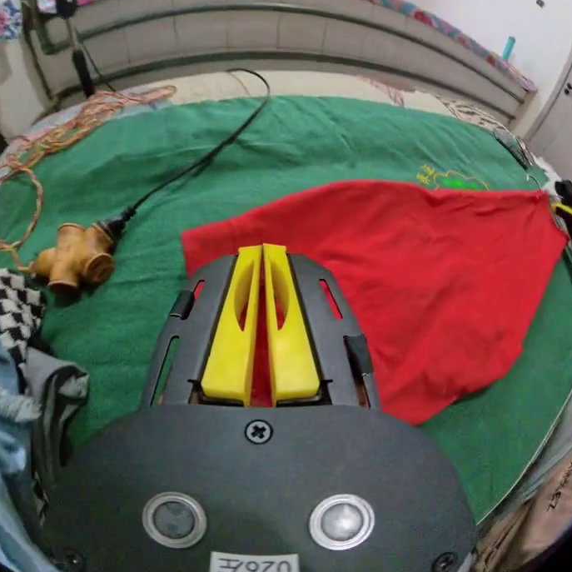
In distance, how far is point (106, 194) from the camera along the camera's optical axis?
250 mm

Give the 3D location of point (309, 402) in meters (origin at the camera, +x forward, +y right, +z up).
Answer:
(0.069, 0.008, -0.036)

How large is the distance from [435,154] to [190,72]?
3.421 ft

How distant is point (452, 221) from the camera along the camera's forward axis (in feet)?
0.98

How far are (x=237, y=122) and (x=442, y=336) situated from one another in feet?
1.32

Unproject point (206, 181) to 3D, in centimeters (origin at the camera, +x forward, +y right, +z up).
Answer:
(27.9, -10.4, 13.7)

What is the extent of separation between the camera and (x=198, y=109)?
313 mm

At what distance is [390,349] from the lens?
21.9 cm

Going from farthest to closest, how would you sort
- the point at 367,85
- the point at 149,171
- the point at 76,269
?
the point at 367,85 → the point at 149,171 → the point at 76,269

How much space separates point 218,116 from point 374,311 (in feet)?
1.20

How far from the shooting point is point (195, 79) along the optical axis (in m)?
0.40

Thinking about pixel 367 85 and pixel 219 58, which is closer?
pixel 367 85

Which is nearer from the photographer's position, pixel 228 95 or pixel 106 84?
pixel 228 95

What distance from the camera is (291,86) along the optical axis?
0.42 metres

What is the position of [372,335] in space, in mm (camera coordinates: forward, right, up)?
(223, 85, -49)

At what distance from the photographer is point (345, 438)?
5.1 cm

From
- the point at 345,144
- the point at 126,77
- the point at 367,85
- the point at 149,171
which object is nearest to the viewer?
the point at 149,171

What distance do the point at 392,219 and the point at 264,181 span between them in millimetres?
176

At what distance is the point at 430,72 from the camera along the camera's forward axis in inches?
34.82

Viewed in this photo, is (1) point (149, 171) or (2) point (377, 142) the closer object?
(1) point (149, 171)

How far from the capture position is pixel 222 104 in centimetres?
32.8

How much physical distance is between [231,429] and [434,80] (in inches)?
72.60

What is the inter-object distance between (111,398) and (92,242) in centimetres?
15.9
